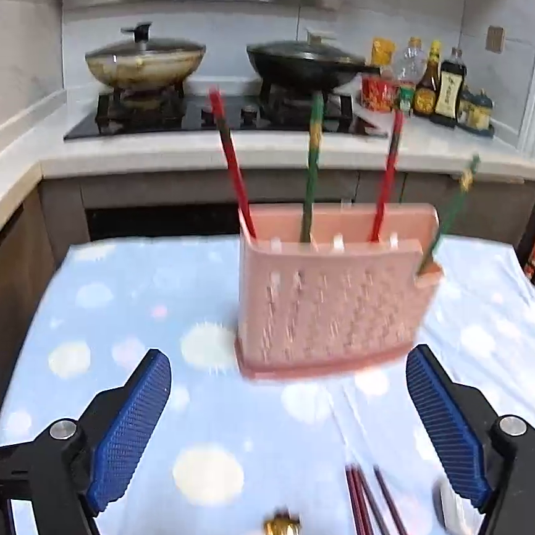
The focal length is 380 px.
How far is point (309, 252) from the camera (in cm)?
26.6
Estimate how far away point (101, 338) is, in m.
0.352
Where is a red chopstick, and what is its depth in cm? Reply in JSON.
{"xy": [217, 99], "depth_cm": 25.2}
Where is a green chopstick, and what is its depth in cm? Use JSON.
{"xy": [307, 219], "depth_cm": 31.9}
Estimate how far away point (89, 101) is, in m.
1.062
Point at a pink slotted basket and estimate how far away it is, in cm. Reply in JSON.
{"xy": [320, 308], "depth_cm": 30.3}
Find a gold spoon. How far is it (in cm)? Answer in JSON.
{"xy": [283, 526], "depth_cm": 21.2}
